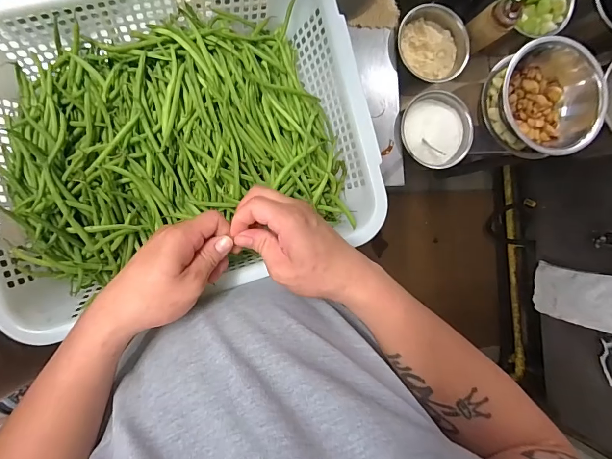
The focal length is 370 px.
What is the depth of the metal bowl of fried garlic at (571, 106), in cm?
57.4
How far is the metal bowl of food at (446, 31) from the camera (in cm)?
57.8
